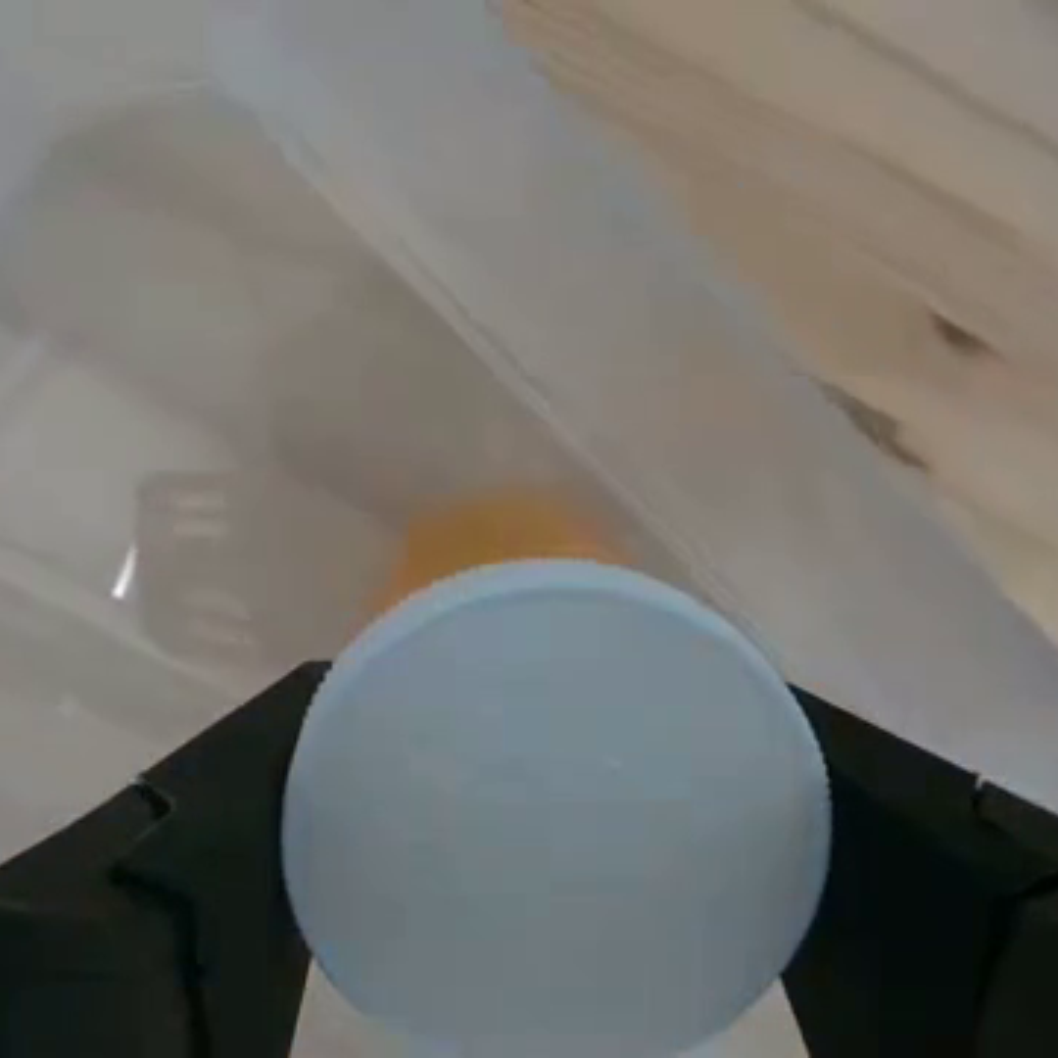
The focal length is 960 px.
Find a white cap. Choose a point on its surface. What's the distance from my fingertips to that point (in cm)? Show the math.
Where the fingertips would meet: pixel (543, 700), depth: about 10.9 cm
White cap: pixel (556, 789), depth: about 7.5 cm
Forward = object depth - fingertip depth = 7.5 - 10.9 = -3.4 cm
Right of the fingertips: about -0.2 cm
Down from the fingertips: about 0.1 cm
Straight-line distance = sqrt(forward^2 + right^2 + down^2) = sqrt((-3.4)^2 + (-0.2)^2 + 0.1^2) = 3.4 cm
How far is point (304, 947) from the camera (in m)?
0.09
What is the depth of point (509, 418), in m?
0.15
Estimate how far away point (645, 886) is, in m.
0.08
